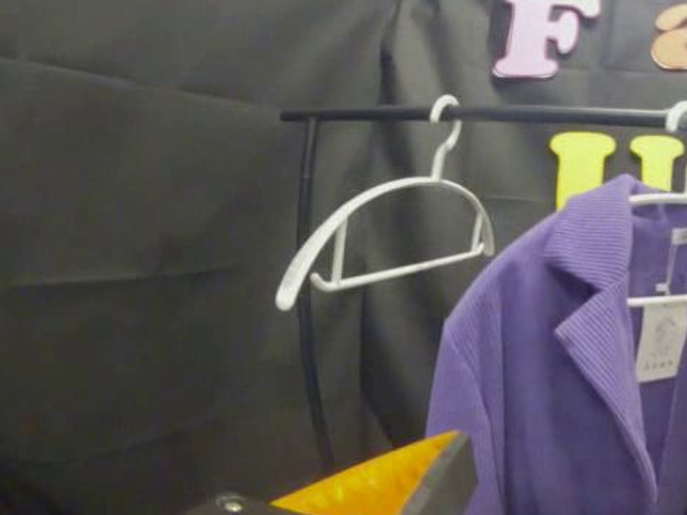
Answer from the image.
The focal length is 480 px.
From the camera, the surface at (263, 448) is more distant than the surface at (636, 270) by 75.0 centimeters.
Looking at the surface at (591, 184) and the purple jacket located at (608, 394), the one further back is the surface at (591, 184).
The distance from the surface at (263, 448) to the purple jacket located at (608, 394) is 101.4 centimeters.
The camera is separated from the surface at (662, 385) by 35.1 centimeters.
